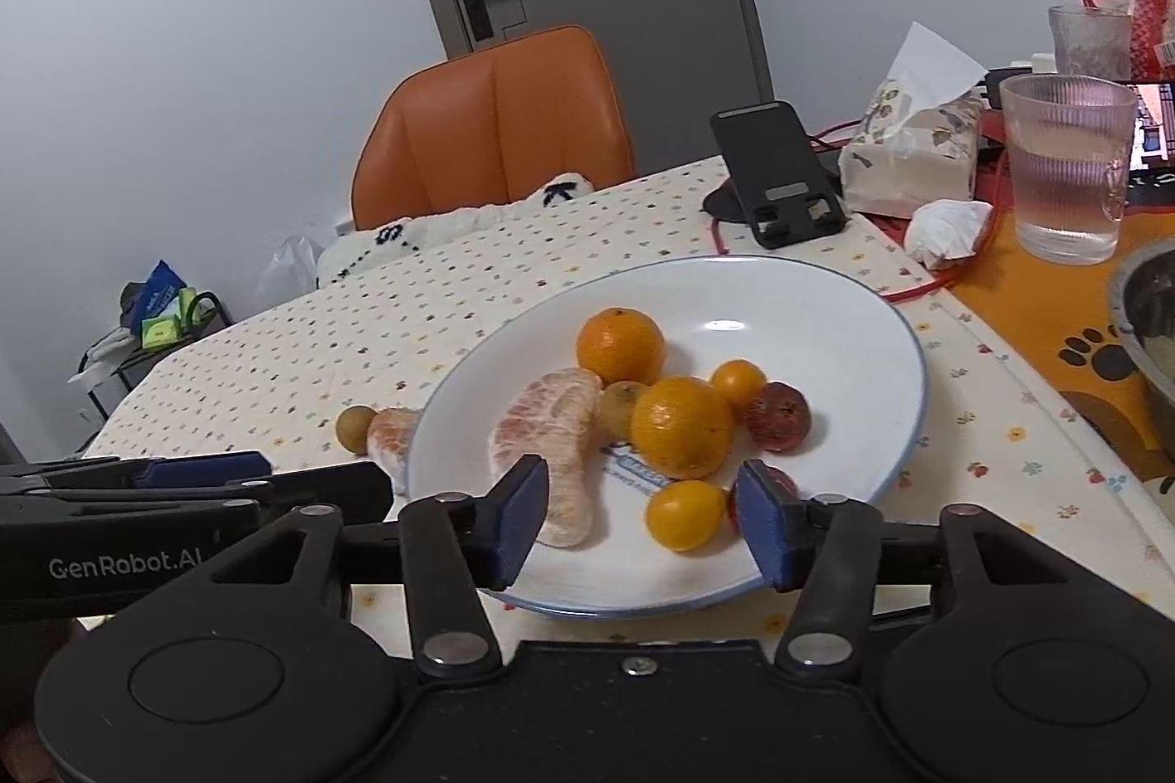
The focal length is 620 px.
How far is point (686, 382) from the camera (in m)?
0.23
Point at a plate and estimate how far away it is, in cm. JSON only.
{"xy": [817, 330], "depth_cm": 26.9}
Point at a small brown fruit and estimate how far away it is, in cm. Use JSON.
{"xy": [352, 427], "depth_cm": 30.3}
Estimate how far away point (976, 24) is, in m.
0.80
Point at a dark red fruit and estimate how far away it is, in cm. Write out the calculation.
Location: (780, 412)
Opposite edges: (750, 404), (807, 433)
Span in pixels = √((807 - 750)² + (433 - 404)²) = 64 px
Real span ≈ 2.5 cm
Distance = focal length · real span / span in pixels = 620 · 2.5 / 64 = 24.2 cm
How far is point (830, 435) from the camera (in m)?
0.23
